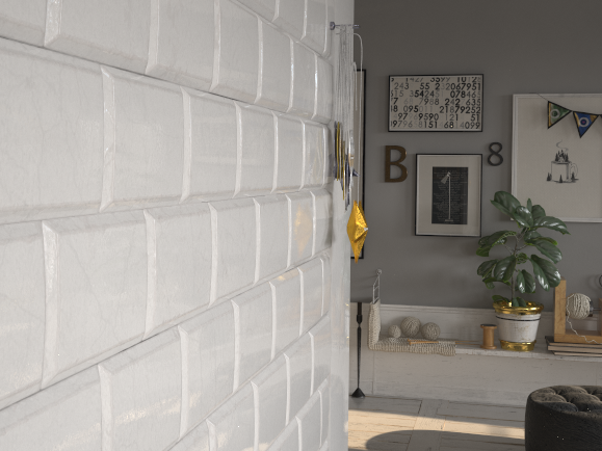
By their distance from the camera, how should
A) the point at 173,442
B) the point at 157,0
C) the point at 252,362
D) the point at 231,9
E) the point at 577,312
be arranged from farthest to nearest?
the point at 577,312 → the point at 252,362 → the point at 231,9 → the point at 173,442 → the point at 157,0

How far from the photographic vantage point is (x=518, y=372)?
19.4ft

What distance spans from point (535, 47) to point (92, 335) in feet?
17.9

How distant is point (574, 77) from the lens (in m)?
5.73

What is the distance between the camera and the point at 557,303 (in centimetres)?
558

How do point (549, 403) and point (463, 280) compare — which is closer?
point (549, 403)

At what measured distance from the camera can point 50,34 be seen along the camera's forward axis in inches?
24.9

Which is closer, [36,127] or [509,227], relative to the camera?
[36,127]

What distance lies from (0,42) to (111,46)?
0.16 m

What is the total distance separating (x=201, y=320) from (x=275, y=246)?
320mm

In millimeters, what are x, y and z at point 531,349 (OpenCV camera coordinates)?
(1384, 744, 5640)

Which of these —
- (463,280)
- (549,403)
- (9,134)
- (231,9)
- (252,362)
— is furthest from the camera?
(463,280)

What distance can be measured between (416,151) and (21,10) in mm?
5458

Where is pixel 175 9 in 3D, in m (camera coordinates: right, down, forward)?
(-0.12, -0.20, 0.86)

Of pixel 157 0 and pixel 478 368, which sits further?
pixel 478 368

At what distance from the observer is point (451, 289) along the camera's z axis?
5.96 meters

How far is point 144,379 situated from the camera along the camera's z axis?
814 mm

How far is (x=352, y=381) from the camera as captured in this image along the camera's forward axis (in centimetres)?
611

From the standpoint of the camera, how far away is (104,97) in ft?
2.38

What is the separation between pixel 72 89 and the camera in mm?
657

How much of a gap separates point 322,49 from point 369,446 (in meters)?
3.67

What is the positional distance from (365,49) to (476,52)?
0.71 m

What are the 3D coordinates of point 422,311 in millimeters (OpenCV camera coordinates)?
(780, 549, 5991)
